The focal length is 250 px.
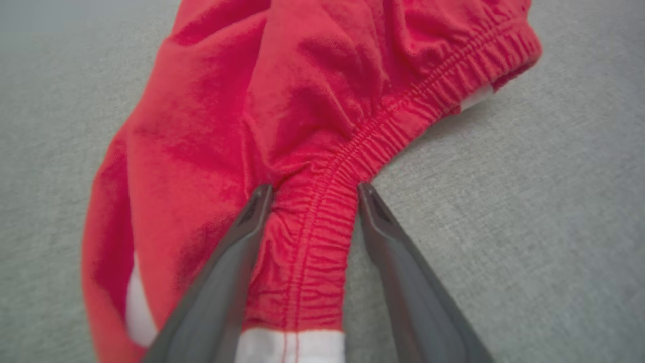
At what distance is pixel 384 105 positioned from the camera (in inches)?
4.49

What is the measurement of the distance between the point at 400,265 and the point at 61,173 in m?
0.14

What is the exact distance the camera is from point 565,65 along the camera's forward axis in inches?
5.17

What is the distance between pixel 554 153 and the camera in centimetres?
10.6

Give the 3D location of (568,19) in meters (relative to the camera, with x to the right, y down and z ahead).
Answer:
(0.166, -0.105, 0.155)

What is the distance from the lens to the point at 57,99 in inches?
5.22

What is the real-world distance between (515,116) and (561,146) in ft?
0.08

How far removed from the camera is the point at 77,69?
0.15 metres

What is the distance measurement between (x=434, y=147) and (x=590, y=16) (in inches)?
6.82

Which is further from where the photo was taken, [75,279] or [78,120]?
[78,120]

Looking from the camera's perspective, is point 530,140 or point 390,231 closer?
point 390,231

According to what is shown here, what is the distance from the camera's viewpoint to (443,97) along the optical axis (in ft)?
0.37

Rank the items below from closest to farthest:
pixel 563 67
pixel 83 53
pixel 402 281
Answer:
1. pixel 402 281
2. pixel 563 67
3. pixel 83 53

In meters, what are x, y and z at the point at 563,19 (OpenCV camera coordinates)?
(0.162, -0.105, 0.156)

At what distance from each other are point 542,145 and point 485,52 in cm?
4.9

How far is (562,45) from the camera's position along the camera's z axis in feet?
0.46

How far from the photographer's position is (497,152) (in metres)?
0.11

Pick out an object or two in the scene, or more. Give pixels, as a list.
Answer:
- gathered elastic waistband (322, 201)
